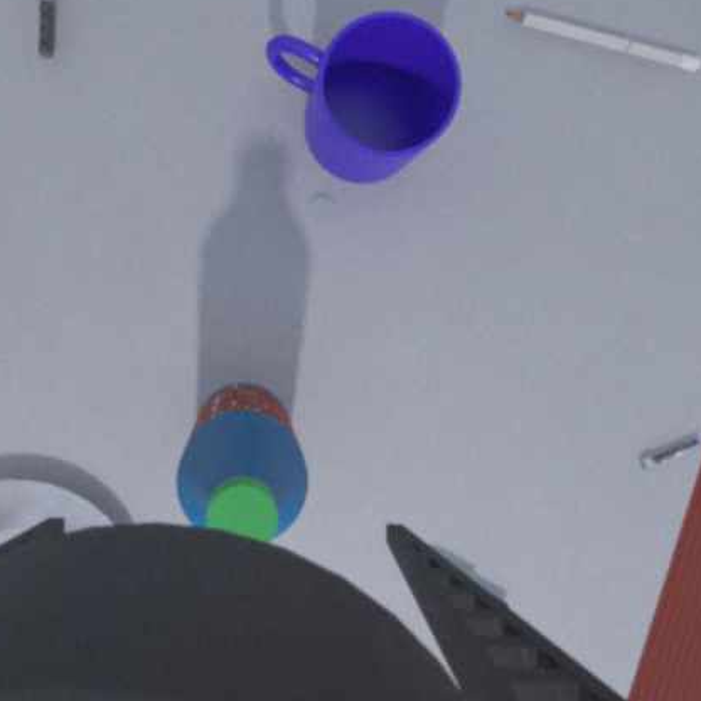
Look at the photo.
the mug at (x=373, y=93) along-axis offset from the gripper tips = 26.6 cm
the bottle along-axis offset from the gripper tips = 12.4 cm
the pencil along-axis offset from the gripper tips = 26.8 cm
